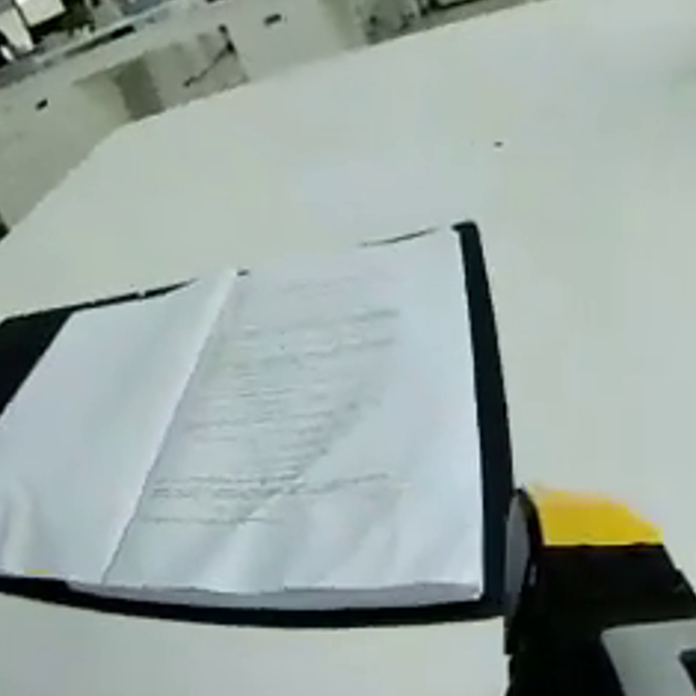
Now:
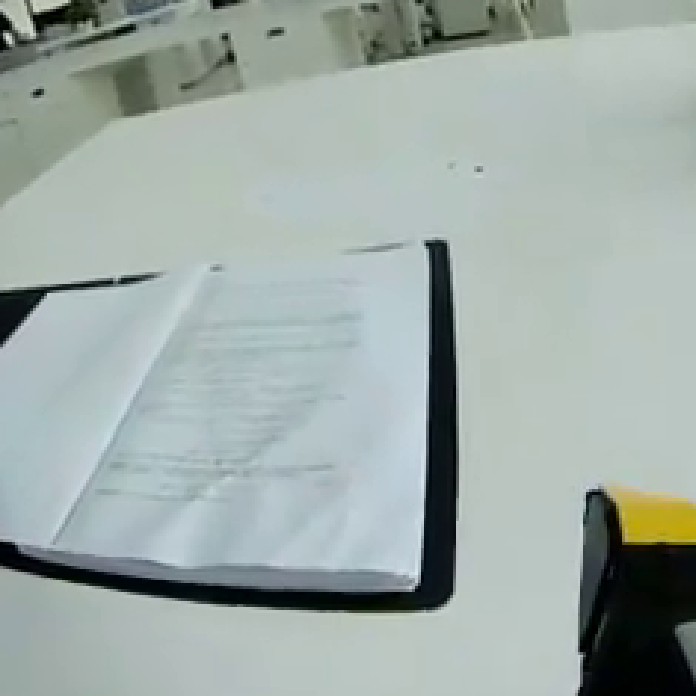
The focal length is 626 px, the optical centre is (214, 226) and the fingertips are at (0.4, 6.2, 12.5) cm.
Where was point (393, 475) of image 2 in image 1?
[447, 479]
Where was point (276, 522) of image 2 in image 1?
[331, 540]
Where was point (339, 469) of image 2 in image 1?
[390, 478]
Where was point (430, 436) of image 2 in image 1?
[481, 434]
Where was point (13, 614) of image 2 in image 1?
[66, 650]
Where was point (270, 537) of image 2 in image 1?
[326, 556]
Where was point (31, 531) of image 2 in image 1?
[80, 566]
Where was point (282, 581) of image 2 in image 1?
[342, 600]
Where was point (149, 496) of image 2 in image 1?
[198, 520]
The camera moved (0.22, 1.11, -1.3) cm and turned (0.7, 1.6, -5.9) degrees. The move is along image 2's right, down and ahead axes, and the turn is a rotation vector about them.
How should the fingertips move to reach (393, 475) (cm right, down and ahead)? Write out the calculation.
Same point in image 1: (447, 479)
Lens distortion: too large to triangulate
Depth ≈ 27.5 cm
Right of the camera ≈ 8.6 cm
Down from the camera ≈ 12.0 cm
Offset = (right, down, depth) - fingertips = (8.6, 12.0, 27.5) - (0.4, 6.2, 12.5) = (8.2, 5.8, 15.0) cm
If I closed now, would that point be between the fingertips? no
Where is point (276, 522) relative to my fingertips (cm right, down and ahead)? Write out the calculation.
Same point in image 1: (331, 540)
Lens distortion: too large to triangulate
Depth ≈ 27.0 cm
Right of the camera ≈ 2.9 cm
Down from the camera ≈ 14.0 cm
Offset = (right, down, depth) - fingertips = (2.9, 14.0, 27.0) - (0.4, 6.2, 12.5) = (2.5, 7.8, 14.5) cm
If I closed now, would that point be between the fingertips? no
